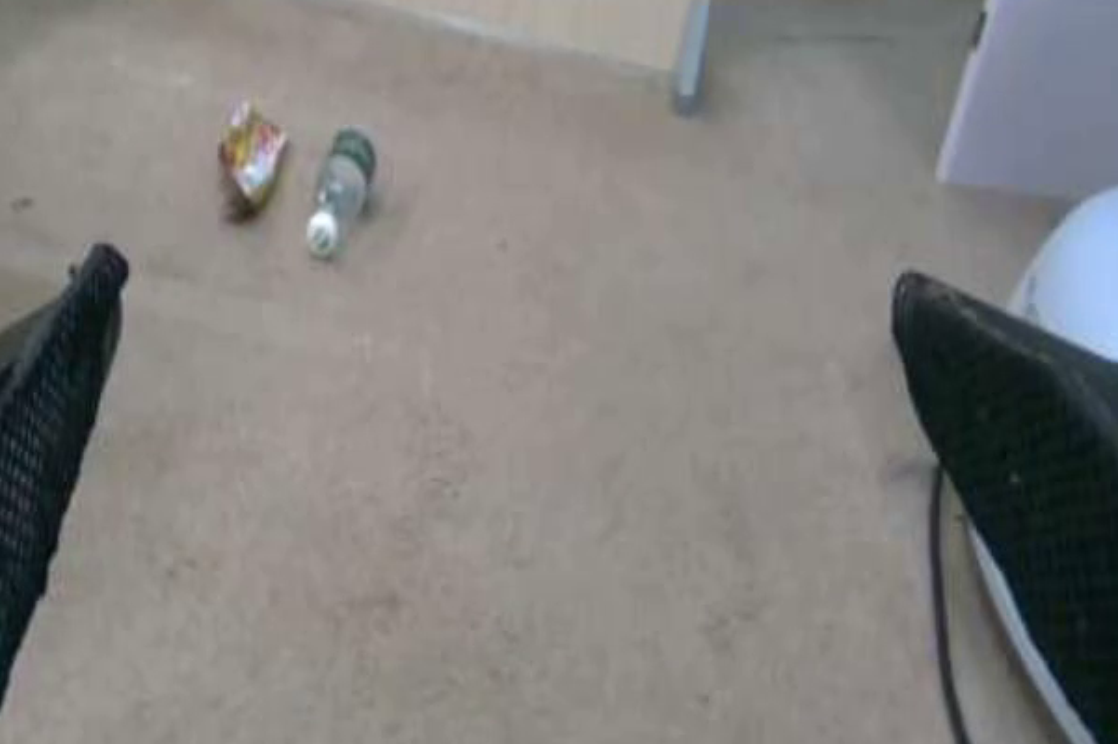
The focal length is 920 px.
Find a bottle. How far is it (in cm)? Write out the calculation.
Pixel: (345, 181)
Edges: (322, 257), (359, 130)
Size in pixels = √((359 − 322)² + (257 − 130)²) = 132 px
True size ≈ 15.0 cm
Depth = focal length × true size / size in pixels = 920 × 15.0 / 132 = 104.5 cm
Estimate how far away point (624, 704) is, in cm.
62.7
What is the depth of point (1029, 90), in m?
1.34
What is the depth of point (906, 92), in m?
1.70
